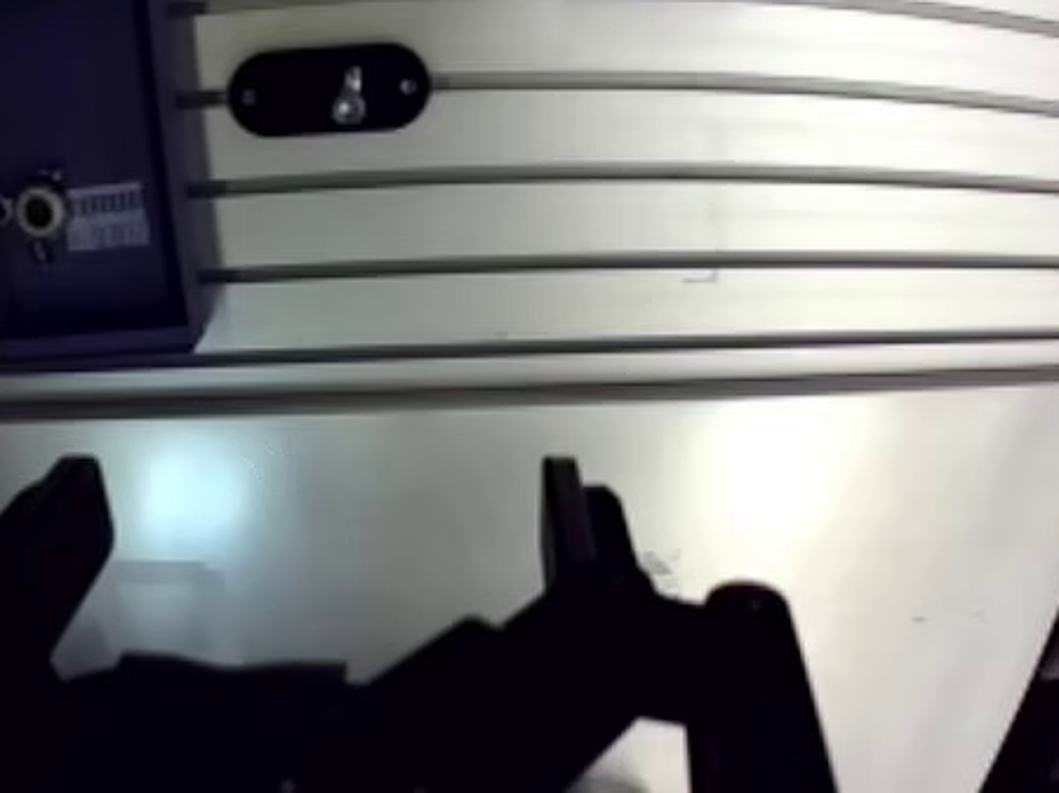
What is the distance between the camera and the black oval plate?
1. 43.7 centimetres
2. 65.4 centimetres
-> 1. 43.7 centimetres
